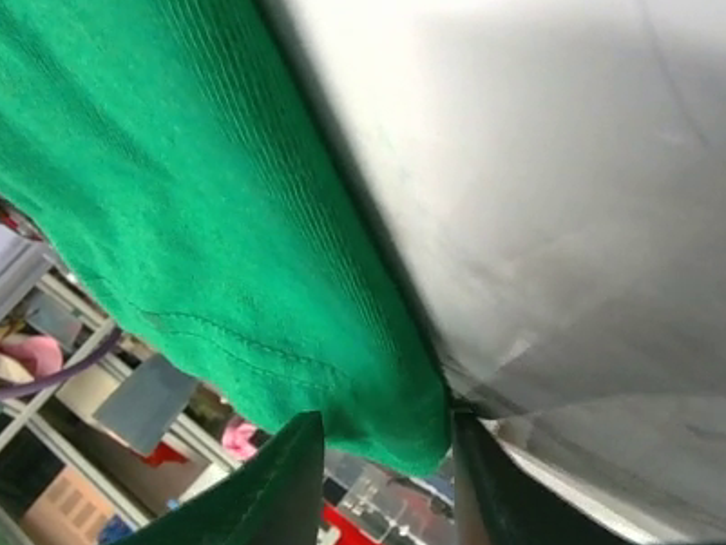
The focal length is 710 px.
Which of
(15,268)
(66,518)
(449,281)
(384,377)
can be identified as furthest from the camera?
(66,518)

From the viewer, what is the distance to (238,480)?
4.16 inches

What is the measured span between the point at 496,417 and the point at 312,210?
0.206 ft

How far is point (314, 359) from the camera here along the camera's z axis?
0.15m

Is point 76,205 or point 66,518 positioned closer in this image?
point 76,205

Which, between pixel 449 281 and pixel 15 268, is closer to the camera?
pixel 449 281

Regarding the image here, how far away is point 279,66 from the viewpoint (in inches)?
3.03

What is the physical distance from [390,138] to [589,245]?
0.075 ft

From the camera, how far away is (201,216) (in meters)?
0.13

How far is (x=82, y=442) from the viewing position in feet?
9.42

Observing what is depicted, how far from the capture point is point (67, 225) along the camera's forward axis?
16.9 centimetres

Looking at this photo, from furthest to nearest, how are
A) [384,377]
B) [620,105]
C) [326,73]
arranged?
[384,377], [326,73], [620,105]

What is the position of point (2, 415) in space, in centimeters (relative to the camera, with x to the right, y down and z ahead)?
(-143.3, 57.3, 288.5)

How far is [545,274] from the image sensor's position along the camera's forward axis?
0.07m

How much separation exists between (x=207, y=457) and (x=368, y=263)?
8.709 feet

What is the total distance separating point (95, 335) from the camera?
2.69 metres

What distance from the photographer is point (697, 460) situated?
0.09 metres

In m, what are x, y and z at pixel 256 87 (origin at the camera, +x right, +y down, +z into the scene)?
(-0.011, -0.019, 0.078)

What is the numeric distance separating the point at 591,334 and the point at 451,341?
0.125 ft

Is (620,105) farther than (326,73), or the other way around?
(326,73)

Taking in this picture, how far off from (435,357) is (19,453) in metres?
3.11

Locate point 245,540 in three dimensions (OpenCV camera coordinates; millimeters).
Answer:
(-14, 32, 85)

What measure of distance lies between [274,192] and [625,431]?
0.06 meters
